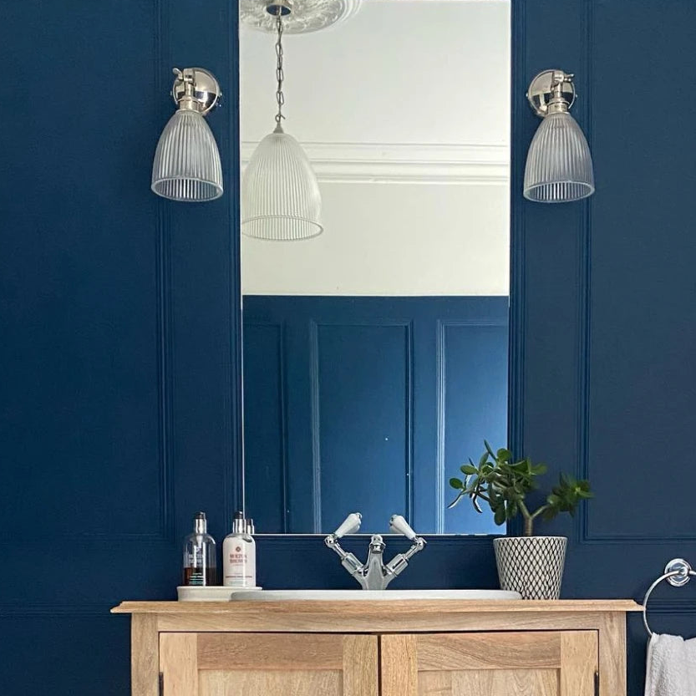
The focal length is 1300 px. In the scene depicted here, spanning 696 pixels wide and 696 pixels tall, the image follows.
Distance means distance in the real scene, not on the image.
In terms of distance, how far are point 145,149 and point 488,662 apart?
47.4 inches

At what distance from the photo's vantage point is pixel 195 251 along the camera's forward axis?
2.57 meters

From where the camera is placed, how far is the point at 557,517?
2.54m

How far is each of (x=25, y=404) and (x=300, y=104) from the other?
80 cm

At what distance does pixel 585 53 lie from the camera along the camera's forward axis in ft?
8.52

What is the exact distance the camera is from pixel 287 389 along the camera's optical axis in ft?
8.41

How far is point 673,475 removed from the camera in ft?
8.34

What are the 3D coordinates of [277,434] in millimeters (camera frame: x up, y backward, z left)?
(-171, -2552, 138)

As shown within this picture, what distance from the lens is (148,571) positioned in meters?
2.53

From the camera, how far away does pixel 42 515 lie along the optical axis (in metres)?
2.55

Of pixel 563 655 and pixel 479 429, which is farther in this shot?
pixel 479 429

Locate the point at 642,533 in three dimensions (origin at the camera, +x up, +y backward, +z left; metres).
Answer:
(-0.36, -2.53, -0.58)

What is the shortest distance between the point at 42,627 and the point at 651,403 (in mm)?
1266

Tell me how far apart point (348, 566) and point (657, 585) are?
24.2 inches

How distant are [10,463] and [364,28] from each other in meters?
1.11

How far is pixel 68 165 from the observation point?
2.59 m

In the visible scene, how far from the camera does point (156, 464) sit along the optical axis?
8.37 ft

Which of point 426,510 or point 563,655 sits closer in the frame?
point 563,655

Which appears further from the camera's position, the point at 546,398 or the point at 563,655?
the point at 546,398

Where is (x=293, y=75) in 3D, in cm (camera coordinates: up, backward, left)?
(55, -260, 11)

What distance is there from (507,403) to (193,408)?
2.03 feet
